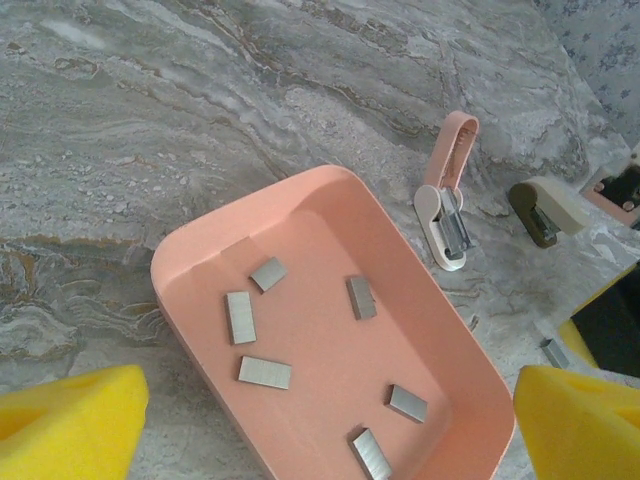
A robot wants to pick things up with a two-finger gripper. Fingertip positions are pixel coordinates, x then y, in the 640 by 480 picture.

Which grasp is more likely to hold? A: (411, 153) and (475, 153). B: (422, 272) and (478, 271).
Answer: A

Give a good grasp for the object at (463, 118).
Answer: [[411, 206], [469, 188]]

